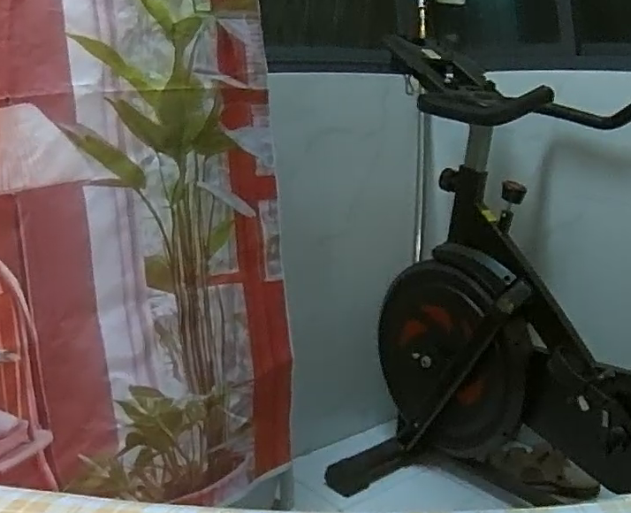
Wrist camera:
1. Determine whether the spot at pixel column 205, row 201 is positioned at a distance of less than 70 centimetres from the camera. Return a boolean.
false
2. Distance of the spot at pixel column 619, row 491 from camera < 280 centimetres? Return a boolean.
true
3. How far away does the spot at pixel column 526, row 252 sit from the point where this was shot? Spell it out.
one hundred sixty-six centimetres
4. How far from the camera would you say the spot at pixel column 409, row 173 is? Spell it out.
one hundred eighty-three centimetres
